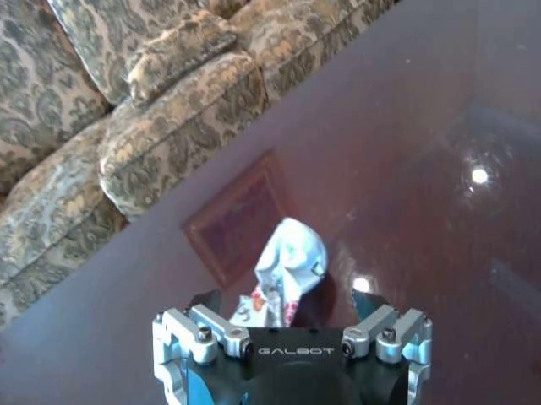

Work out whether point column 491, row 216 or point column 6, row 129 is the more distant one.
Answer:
point column 6, row 129
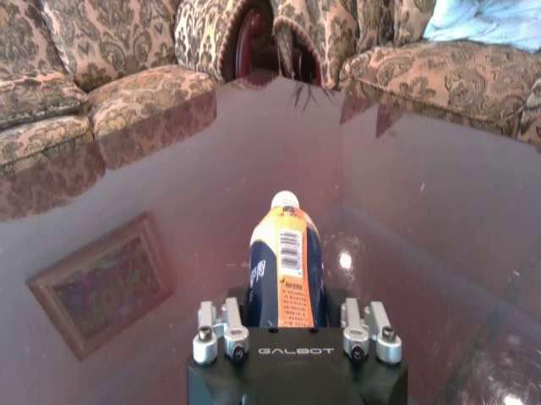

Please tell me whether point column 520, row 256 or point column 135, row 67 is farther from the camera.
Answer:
point column 135, row 67
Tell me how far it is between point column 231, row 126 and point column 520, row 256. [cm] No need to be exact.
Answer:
51 centimeters
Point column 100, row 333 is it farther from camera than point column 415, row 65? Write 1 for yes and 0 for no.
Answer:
0
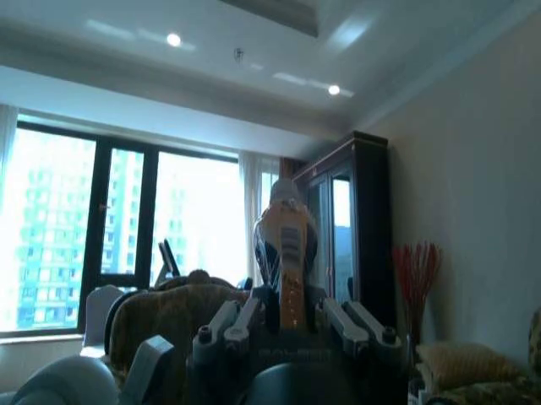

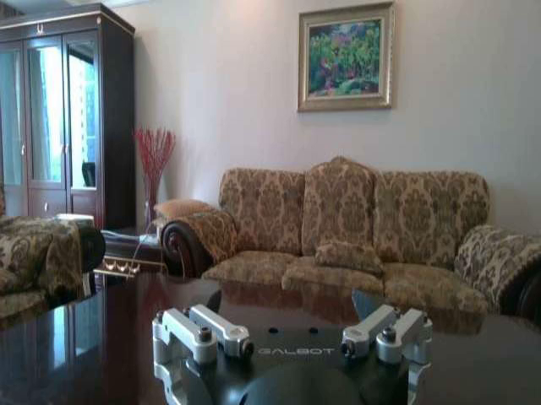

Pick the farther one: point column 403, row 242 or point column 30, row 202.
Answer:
point column 30, row 202
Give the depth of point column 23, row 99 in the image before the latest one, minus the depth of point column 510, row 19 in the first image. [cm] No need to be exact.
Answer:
235 centimeters
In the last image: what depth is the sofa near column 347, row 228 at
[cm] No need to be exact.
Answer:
208 centimeters
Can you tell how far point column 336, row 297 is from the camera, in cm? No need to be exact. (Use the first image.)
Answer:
28 centimeters
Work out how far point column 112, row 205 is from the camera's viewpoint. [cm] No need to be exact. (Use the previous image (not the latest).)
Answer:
367 centimeters
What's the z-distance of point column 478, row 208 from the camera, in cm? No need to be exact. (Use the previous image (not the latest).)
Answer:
195 centimeters
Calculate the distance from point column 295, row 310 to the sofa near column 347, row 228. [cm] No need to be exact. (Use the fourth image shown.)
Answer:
115 centimeters
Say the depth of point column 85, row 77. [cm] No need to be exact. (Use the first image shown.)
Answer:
119 centimeters
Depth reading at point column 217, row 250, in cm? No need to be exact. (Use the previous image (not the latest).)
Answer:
406 centimeters
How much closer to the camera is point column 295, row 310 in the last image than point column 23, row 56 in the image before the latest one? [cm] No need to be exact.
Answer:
129 centimeters
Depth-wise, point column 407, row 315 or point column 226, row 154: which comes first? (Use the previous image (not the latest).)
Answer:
point column 407, row 315
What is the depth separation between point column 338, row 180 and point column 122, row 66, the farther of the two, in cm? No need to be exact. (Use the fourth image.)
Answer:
62 centimeters
